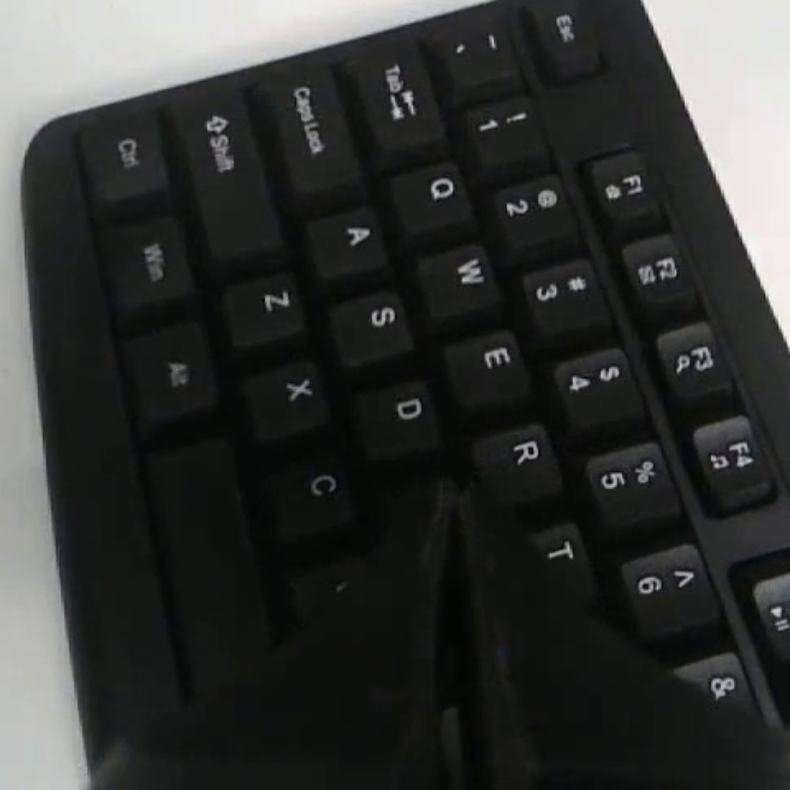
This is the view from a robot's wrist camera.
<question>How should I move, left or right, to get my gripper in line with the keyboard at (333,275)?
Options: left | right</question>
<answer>left</answer>
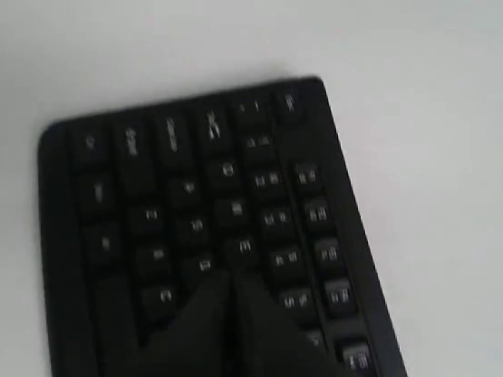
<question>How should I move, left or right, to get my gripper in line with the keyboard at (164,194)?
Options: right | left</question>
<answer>left</answer>
